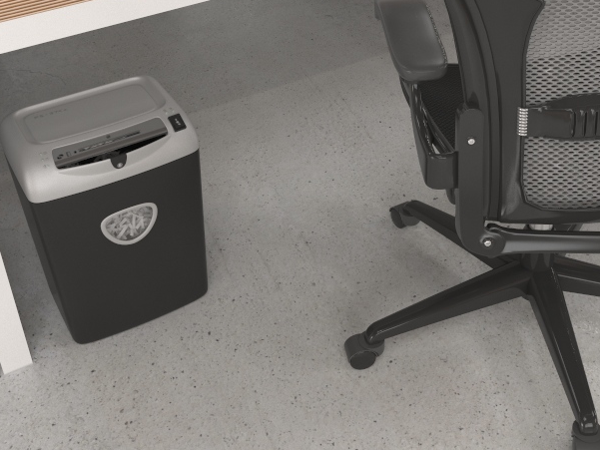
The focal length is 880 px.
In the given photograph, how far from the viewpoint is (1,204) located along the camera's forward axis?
2274mm

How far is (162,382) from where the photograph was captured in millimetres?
1781

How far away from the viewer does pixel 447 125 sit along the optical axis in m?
1.54

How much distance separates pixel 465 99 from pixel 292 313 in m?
0.75

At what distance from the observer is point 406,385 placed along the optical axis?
1741mm

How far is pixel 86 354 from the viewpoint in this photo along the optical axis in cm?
185

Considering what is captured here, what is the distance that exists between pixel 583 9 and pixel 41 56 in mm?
2140

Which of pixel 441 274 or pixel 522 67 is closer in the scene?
pixel 522 67

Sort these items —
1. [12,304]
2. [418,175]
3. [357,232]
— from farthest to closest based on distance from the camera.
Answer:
[418,175]
[357,232]
[12,304]

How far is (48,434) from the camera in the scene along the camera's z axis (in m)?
1.70

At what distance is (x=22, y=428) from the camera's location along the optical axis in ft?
5.62

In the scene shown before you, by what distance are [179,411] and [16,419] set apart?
1.00 feet

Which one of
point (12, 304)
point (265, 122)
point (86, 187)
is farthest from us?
point (265, 122)

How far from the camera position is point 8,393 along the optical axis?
5.85 feet

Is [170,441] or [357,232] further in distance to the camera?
[357,232]

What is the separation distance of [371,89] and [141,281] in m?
1.11

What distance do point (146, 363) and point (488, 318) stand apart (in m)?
0.71

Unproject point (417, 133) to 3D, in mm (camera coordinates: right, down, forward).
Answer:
(186, -145, 1388)

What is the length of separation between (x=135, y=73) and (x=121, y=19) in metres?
1.30

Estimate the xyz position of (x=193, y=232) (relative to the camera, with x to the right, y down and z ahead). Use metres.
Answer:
(-0.22, 0.01, 1.83)

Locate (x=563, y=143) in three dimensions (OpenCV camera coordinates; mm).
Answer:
(402, -124, 1336)

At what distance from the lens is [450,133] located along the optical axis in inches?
60.1
